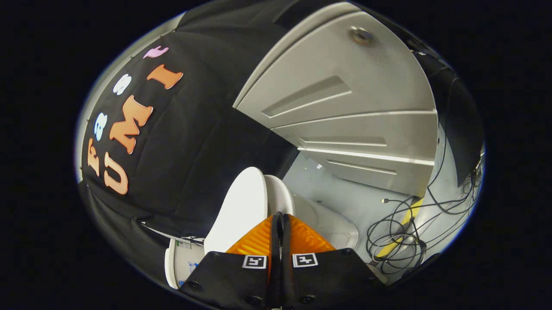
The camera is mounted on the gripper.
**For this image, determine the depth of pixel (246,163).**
roughly 1.136 metres

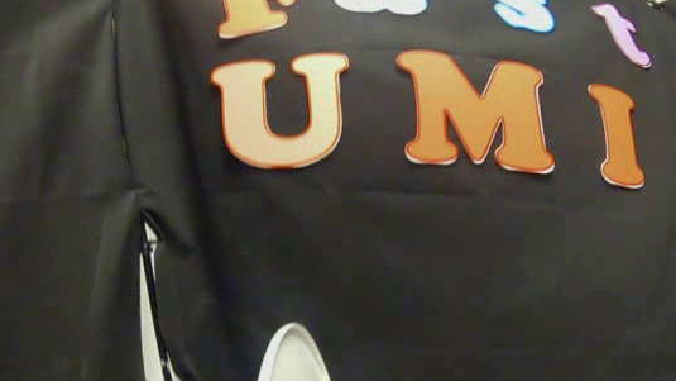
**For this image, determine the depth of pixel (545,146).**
roughly 1.054 metres

